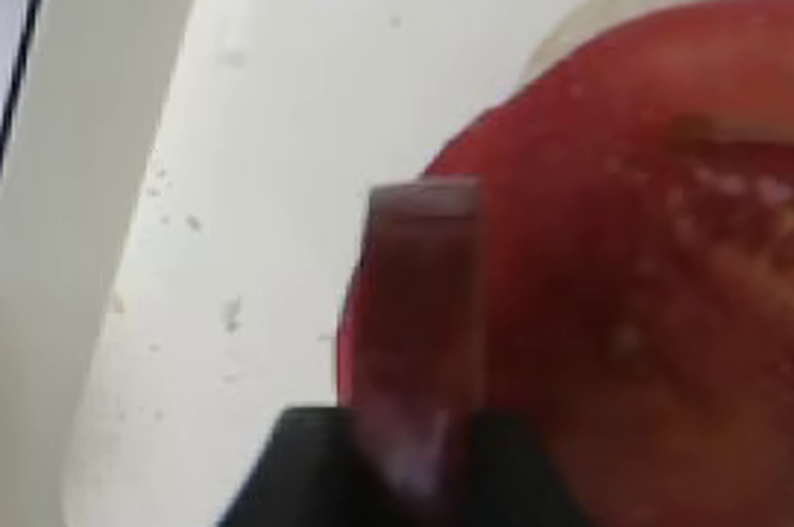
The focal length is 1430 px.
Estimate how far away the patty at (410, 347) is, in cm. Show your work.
True size: about 2.7 cm
Edges: (410, 182), (410, 507)
Size in the image = 507 - 182 = 325 px
Depth = focal length * true size / size in the image = 1430 * 2.7 / 325 = 11.9 cm
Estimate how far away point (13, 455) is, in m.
0.254
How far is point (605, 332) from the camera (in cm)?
16.0
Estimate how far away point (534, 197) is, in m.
0.163
